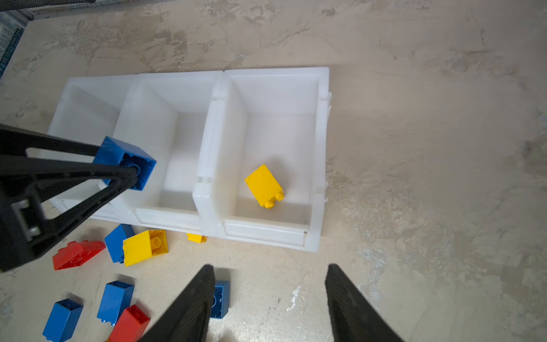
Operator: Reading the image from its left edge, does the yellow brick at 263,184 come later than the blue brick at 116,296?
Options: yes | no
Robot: yes
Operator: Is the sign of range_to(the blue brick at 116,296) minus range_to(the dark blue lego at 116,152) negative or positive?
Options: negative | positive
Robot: positive
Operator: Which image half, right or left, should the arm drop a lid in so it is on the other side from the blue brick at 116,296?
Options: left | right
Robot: right
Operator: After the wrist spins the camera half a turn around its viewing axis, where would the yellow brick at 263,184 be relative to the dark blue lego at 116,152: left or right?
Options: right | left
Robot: left
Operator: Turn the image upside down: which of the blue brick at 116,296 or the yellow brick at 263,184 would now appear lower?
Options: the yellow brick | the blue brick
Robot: the yellow brick
